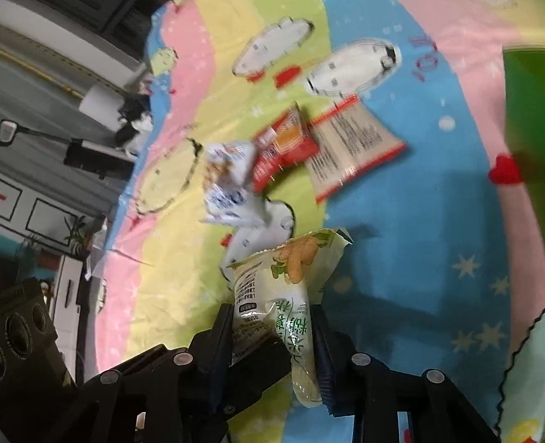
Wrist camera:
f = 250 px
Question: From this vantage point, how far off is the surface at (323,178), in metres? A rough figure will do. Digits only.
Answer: 0.16

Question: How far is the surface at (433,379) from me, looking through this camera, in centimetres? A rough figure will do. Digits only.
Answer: 6

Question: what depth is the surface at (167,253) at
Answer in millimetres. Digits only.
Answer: 272

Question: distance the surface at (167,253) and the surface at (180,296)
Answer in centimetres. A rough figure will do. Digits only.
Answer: 6

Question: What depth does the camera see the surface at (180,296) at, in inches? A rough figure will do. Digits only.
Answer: 9

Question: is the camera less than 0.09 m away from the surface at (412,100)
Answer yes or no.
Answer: No.

